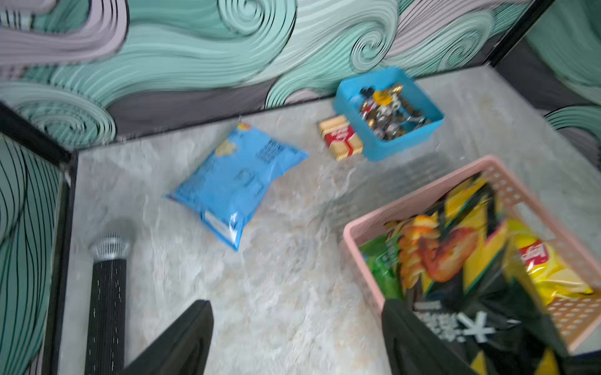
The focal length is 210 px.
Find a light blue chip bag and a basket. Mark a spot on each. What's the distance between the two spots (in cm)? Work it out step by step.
Light blue chip bag: pixel (224, 190), depth ≈ 33.7 cm
Basket: pixel (378, 149), depth ≈ 43.8 cm
Difference in the image plane ≈ 29.8 cm
Depth difference = 43.8 - 33.7 = 10.1 cm
Distance = √(difference in the image plane² + depth difference²) = √(29.8² + 10.1²) = 31.5 cm
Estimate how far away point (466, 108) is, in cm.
57.5
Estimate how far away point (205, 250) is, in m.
0.364
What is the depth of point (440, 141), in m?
0.514
